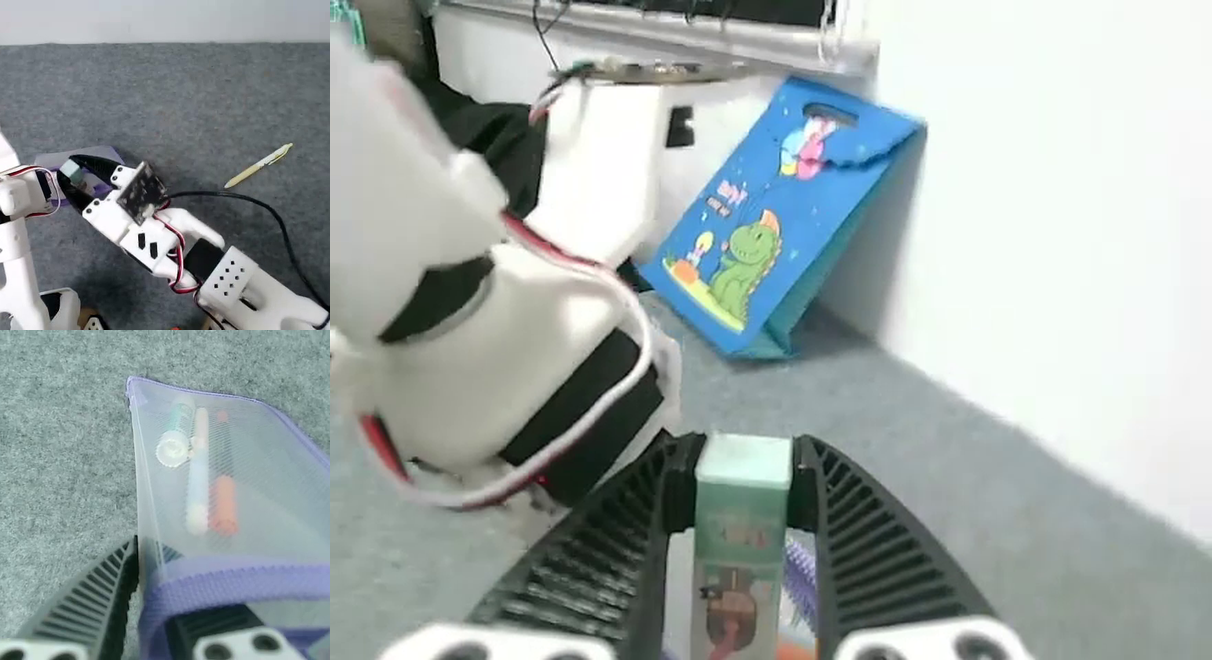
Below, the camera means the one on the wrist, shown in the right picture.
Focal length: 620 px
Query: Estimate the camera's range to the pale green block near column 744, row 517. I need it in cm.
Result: 11.7 centimetres, roughly.
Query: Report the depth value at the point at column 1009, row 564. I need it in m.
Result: 0.381 metres from the camera.
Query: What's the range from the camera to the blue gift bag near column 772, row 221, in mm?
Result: The depth is 609 millimetres.
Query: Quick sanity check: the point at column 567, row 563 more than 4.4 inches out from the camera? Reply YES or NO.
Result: NO
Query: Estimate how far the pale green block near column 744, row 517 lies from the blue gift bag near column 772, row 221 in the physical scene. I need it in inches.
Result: Around 20.2 inches.
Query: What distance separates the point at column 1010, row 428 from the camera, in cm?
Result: 51.5 centimetres.
